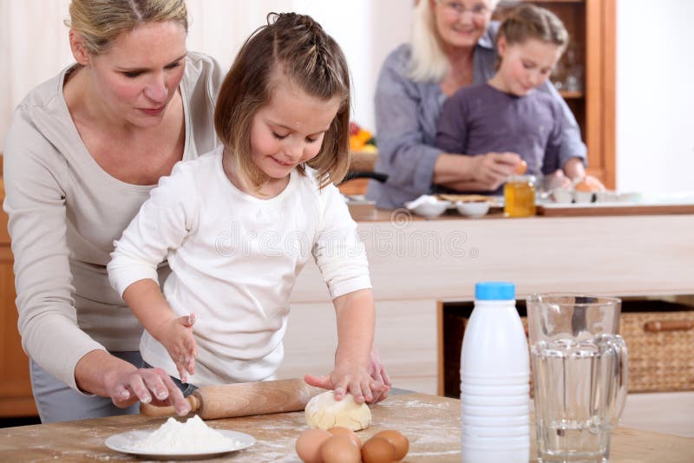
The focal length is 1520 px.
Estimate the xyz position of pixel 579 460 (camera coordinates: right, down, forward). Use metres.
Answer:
(0.24, 0.23, 1.55)

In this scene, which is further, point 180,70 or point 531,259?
point 531,259

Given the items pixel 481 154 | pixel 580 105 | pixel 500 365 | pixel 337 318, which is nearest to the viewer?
pixel 500 365

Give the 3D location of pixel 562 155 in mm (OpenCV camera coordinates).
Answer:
(784, -276, 5545)

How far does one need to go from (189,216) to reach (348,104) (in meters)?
0.31

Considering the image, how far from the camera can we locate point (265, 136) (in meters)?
2.19

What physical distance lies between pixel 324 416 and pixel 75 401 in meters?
0.86

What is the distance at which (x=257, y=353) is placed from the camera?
2.35 meters

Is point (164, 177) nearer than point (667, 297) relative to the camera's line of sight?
Yes

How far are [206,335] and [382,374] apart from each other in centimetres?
27

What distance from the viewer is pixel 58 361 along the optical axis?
6.82ft

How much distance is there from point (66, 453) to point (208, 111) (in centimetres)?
112

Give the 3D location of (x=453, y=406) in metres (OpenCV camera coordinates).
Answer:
(0.14, 0.23, 2.05)

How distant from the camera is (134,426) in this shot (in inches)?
76.3

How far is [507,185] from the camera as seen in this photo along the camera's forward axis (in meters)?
4.39

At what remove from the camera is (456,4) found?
5.60 m

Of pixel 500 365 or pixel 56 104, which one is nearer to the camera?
pixel 500 365

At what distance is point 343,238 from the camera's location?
2.39m

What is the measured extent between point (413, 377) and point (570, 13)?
3914mm

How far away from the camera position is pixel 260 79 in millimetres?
2240

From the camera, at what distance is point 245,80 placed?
227 centimetres

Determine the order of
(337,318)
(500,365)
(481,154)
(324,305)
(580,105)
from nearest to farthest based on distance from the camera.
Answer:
1. (500,365)
2. (337,318)
3. (324,305)
4. (481,154)
5. (580,105)

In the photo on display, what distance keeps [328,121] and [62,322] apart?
0.48m
